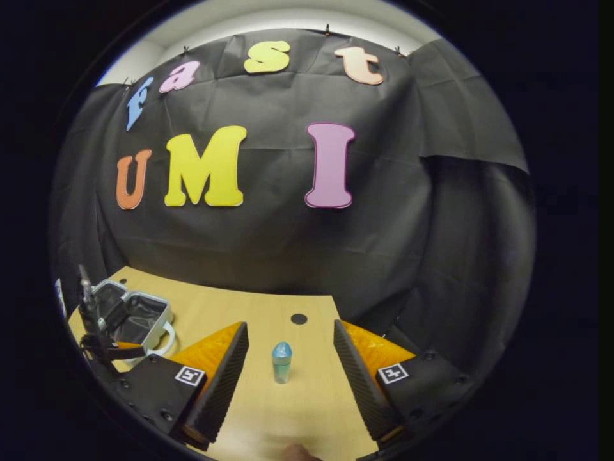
What's the spatial distance between the point at (266, 132) and the point at (254, 145)? Answer in inches.

About 2.6 in.

What's the spatial distance between the point at (279, 258) and the point at (174, 218)? Answer in inches.

About 18.3 in.

What's the spatial distance between the point at (321, 261) and the point at (302, 94)? Answer in inches.

About 28.0 in.

please estimate depth for the point at (174, 218)
Answer in inches.

About 26.6 in.

